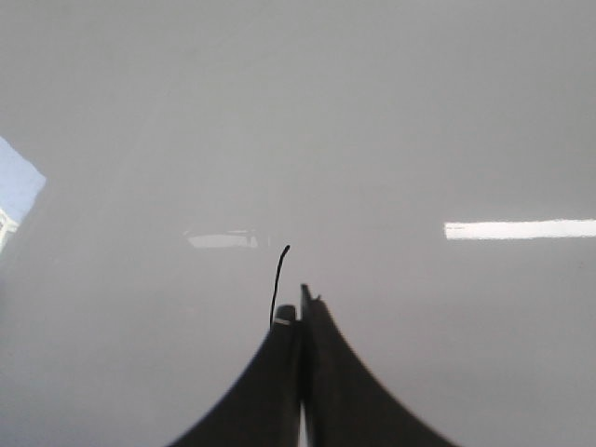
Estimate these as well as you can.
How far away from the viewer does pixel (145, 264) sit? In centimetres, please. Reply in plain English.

Pixel (145, 264) has a depth from the camera of 50.5 centimetres.

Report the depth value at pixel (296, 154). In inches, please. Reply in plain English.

The distance from the camera to pixel (296, 154) is 17.6 inches.

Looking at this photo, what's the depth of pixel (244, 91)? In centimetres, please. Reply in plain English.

The estimated depth of pixel (244, 91) from the camera is 48.0 centimetres.

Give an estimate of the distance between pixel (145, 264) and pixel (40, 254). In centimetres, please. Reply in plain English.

A straight line from pixel (145, 264) to pixel (40, 254) would be 15.9 centimetres long.

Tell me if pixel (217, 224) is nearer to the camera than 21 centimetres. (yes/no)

no

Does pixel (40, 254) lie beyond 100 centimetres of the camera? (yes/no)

no

